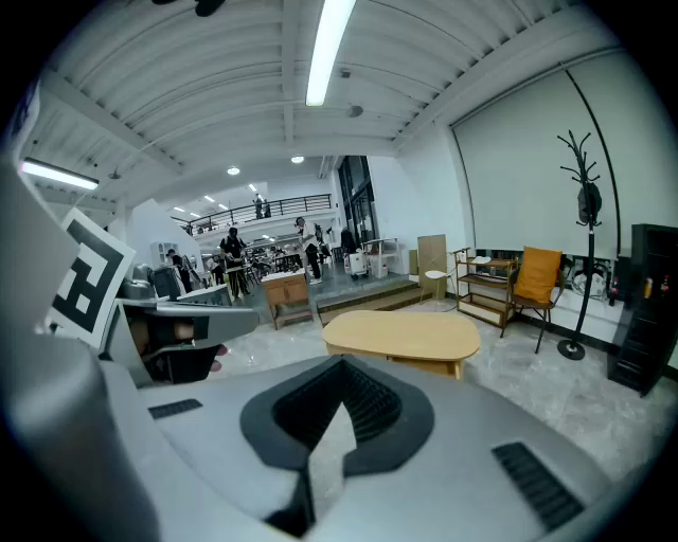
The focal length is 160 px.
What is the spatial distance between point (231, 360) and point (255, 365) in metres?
0.391

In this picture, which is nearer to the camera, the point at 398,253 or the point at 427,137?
the point at 427,137

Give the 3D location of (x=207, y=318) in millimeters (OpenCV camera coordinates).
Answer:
(-109, 36, 105)

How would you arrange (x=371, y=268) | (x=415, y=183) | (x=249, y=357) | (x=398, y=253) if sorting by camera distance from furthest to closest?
(x=371, y=268) > (x=398, y=253) > (x=415, y=183) > (x=249, y=357)

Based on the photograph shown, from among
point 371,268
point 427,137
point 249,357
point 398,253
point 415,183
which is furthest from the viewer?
point 371,268

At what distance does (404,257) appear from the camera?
308.1 centimetres

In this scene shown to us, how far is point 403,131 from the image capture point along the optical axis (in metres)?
2.183

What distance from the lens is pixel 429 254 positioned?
251.7cm

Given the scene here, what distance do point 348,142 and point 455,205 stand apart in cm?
205.7

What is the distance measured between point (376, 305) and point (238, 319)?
7.619 feet

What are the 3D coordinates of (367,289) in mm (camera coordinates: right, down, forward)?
(445, 283, 2808)

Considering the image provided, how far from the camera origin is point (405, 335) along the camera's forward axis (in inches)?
34.94

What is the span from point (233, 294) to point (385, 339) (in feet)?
11.477

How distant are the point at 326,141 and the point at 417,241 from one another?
2.385 metres

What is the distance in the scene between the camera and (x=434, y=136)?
5.761 feet

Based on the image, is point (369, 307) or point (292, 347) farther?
point (369, 307)

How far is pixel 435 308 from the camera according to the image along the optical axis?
2056mm

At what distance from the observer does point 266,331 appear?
7.117 feet

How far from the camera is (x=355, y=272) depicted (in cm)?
331.9

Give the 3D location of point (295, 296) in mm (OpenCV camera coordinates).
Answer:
(-664, 330, 2199)

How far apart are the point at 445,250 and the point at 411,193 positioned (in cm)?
125.0

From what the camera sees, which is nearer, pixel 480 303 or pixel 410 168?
pixel 480 303

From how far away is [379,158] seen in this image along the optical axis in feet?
10.709
